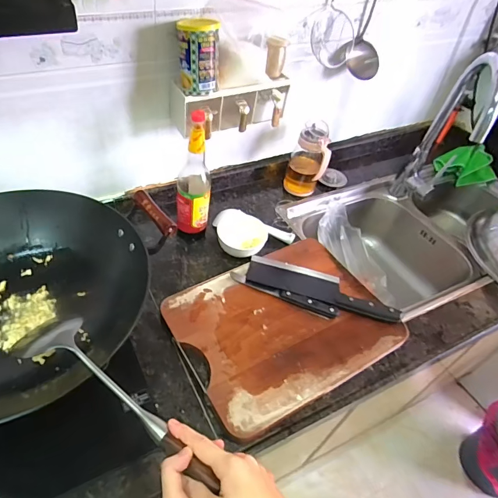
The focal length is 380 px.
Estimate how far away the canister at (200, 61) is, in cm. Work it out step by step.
Edges: (197, 17), (197, 96)
True size: about 14.5 cm
Apparent size = 96 - 17 = 79 px
Depth = focal length * true size / apparent size = 380 * 14.5 / 79 = 69.7 cm
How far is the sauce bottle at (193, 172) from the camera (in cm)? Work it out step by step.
Edges: (198, 109), (191, 236)
True size: about 25.8 cm
Apparent size = sqrt((198 - 191)^2 + (236 - 109)^2) = 127 px
Depth = focal length * true size / apparent size = 380 * 25.8 / 127 = 77.2 cm
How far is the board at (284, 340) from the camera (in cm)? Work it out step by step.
Edges: (224, 426), (405, 324)
True size: about 39.0 cm
Apparent size = sqrt((405 - 224)^2 + (426 - 324)^2) = 208 px
Depth = focal length * true size / apparent size = 380 * 39.0 / 208 = 71.2 cm
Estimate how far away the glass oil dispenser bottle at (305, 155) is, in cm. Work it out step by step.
Edges: (324, 122), (294, 196)
True size: about 20.5 cm
Apparent size = sqrt((324 - 294)^2 + (196 - 122)^2) = 80 px
Depth = focal length * true size / apparent size = 380 * 20.5 / 80 = 97.4 cm
